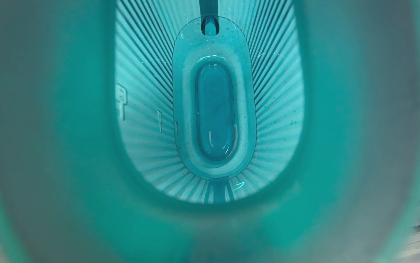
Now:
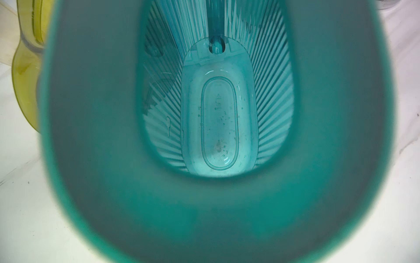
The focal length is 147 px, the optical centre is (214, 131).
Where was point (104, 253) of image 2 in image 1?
out of view
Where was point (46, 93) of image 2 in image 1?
out of view
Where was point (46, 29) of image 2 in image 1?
out of view
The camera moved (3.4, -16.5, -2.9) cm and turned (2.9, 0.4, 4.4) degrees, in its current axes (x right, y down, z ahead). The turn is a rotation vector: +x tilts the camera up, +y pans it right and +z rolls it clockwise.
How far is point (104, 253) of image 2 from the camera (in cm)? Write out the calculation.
Same point in image 1: out of view, so can't triangulate
Depth by eye ≈ 5.3 cm
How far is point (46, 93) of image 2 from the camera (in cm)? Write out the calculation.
Same point in image 1: out of view, so can't triangulate
Depth by eye ≈ 5.3 cm
